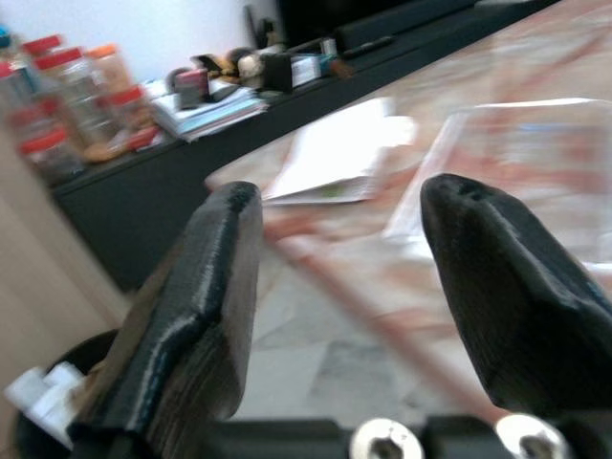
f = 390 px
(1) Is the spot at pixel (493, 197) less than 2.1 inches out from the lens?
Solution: Nope
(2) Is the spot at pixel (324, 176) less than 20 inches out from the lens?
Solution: Yep
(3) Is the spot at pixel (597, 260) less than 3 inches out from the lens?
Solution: Nope
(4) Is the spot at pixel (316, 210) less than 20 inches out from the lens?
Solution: Yep
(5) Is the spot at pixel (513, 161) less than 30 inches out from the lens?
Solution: Yep
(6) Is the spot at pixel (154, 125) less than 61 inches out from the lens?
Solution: Yep
